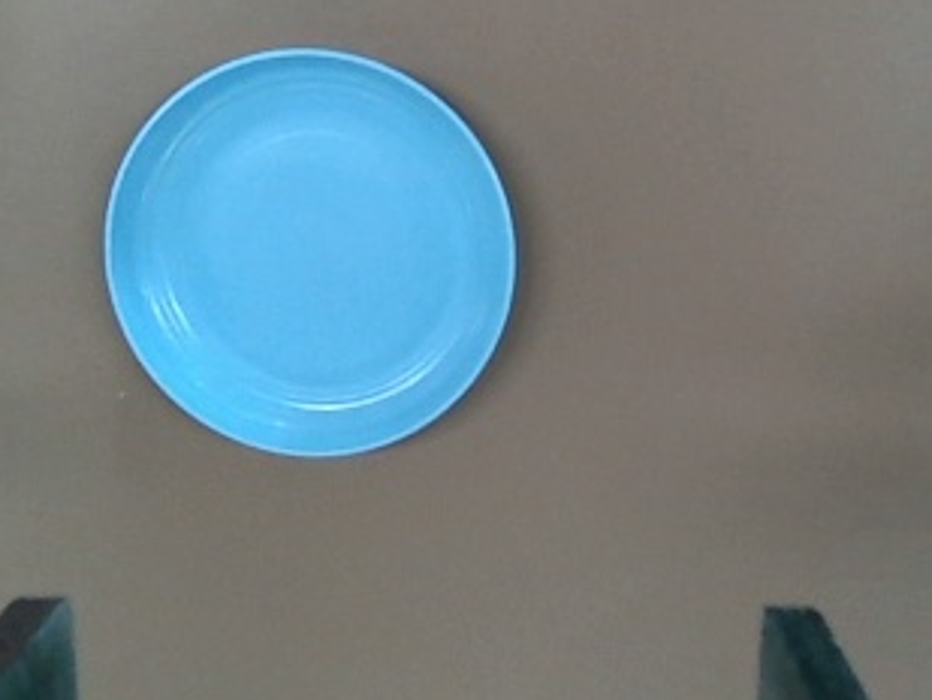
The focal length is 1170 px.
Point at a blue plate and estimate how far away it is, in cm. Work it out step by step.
Location: (312, 248)
Endpoints: (107, 251), (514, 251)
Apparent size = 514 − 107 = 407 px
Real size ≈ 19.9 cm
Distance from the camera = focal length × real size ÷ apparent size = 1170 × 19.9 ÷ 407 = 57.2 cm
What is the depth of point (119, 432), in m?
0.60
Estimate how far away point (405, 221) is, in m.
0.58
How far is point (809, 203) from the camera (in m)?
0.57
